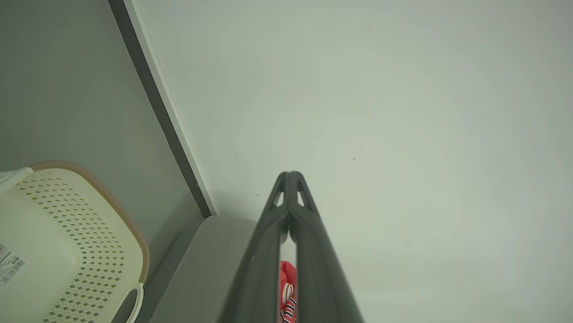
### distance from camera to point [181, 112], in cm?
61.0 cm.

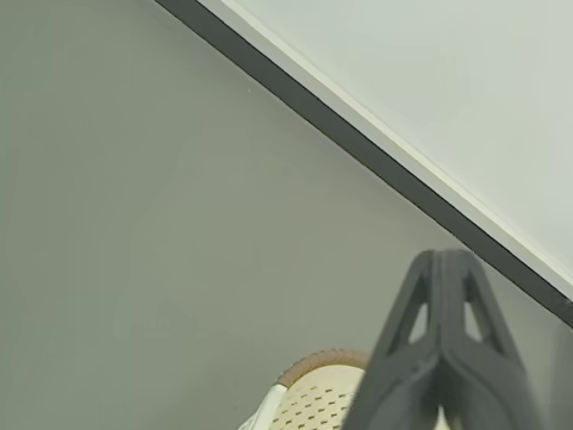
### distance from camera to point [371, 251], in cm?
69.9 cm.

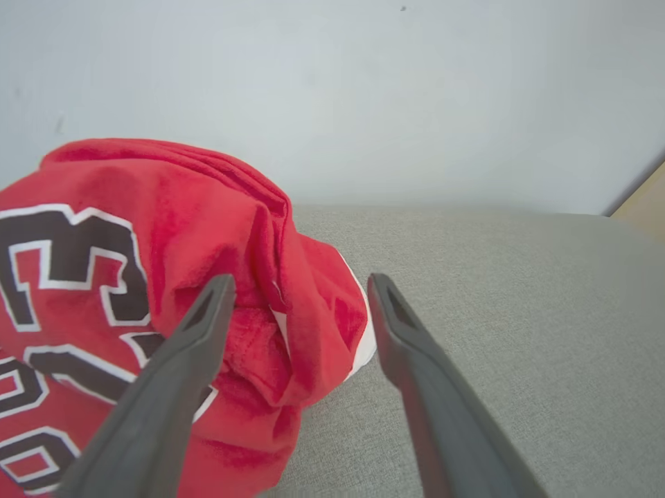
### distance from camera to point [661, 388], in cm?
27.5 cm.

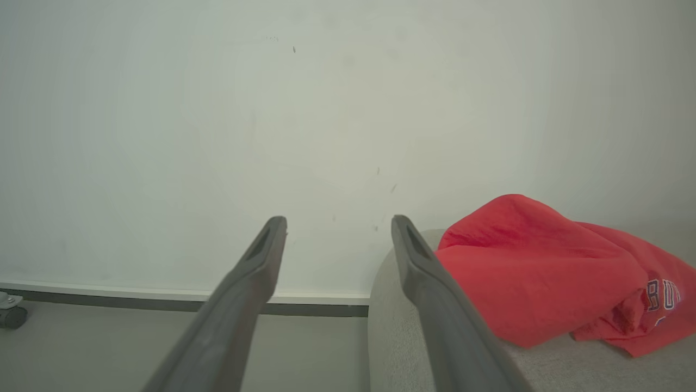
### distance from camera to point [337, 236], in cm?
56.8 cm.

